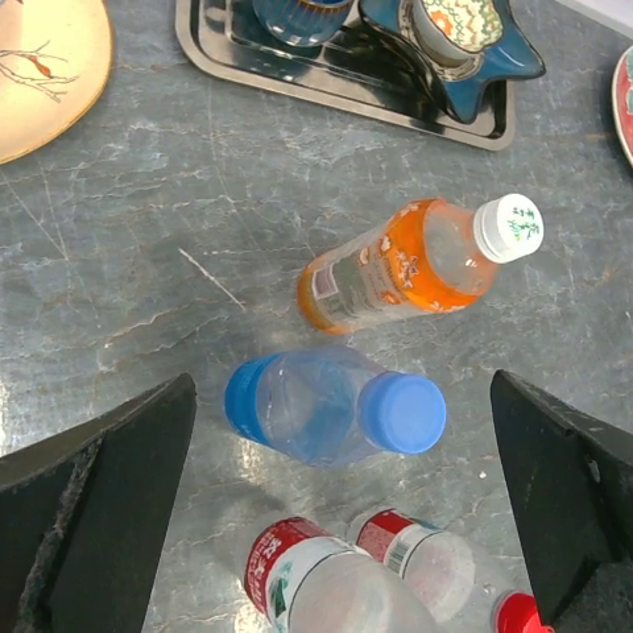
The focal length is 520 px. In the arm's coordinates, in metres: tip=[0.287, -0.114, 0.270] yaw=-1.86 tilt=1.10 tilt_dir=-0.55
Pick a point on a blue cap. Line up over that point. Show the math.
Blue cap: at (400, 405)
Spot straight below the gripper: (185, 394)
Error right in the image ≈ 0.043 m
Error up in the image ≈ -0.007 m
Image right, in the arm's axes = (cos(yaw), sin(yaw)) = (cos(-1.86), sin(-1.86)) = (-0.285, -0.958)
Image up, in the arm's axes = (-sin(yaw), cos(yaw)) = (0.958, -0.285)
Move = error right * image right + error up * image up = 0.043 * (-0.285, -0.958) + (-0.007) * (0.958, -0.285) = (-0.019, -0.039) m
New position = tip + move = (0.287, -0.114) + (-0.019, -0.039) = (0.268, -0.153) m
Length of the move = sqrt((-0.019)^2 + (-0.039)^2) = 0.043 m
Lined up before moving (within 0.02 m)? 0.043 >= 0.02, so no
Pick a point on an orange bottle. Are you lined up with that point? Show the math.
Orange bottle: at (426, 263)
Spot straight below the gripper: (185, 394)
Error right in the image ≈ 0.088 m
Error up in the image ≈ 0.066 m
Image right, in the arm's axes = (cos(yaw), sin(yaw)) = (cos(-1.86), sin(-1.86)) = (-0.285, -0.958)
Image up, in the arm's axes = (-sin(yaw), cos(yaw)) = (0.958, -0.285)
Move = error right * image right + error up * image up = 0.088 * (-0.285, -0.958) + 0.066 * (0.958, -0.285) = (0.038, -0.103) m
New position = tip + move = (0.287, -0.114) + (0.038, -0.103) = (0.325, -0.217) m
Length of the move = sqrt(0.038^2 + (-0.103)^2) = 0.110 m
Lined up (within 0.02 m)? 0.110 >= 0.02, so no
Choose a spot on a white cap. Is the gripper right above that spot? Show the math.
White cap: at (508, 227)
Spot straight below the gripper: (185, 394)
Error right in the image ≈ 0.100 m
Error up in the image ≈ 0.073 m
Image right, in the arm's axes = (cos(yaw), sin(yaw)) = (cos(-1.86), sin(-1.86)) = (-0.285, -0.958)
Image up, in the arm's axes = (-sin(yaw), cos(yaw)) = (0.958, -0.285)
Move = error right * image right + error up * image up = 0.100 * (-0.285, -0.958) + 0.073 * (0.958, -0.285) = (0.041, -0.117) m
New position = tip + move = (0.287, -0.114) + (0.041, -0.117) = (0.328, -0.231) m
Length of the move = sqrt(0.041^2 + (-0.117)^2) = 0.124 m
Lined up (within 0.02 m)? 0.124 >= 0.02, so no
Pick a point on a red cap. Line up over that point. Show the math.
Red cap: at (517, 612)
Spot straight below the gripper: (185, 394)
Error right in the image ≈ 0.154 m
Error up in the image ≈ -0.122 m
Image right, in the arm's axes = (cos(yaw), sin(yaw)) = (cos(-1.86), sin(-1.86)) = (-0.285, -0.958)
Image up, in the arm's axes = (-sin(yaw), cos(yaw)) = (0.958, -0.285)
Move = error right * image right + error up * image up = 0.154 * (-0.285, -0.958) + (-0.122) * (0.958, -0.285) = (-0.161, -0.113) m
New position = tip + move = (0.287, -0.114) + (-0.161, -0.113) = (0.126, -0.227) m
Length of the move = sqrt((-0.161)^2 + (-0.113)^2) = 0.197 m
Lined up before moving (within 0.02 m)? 0.197 >= 0.02, so no
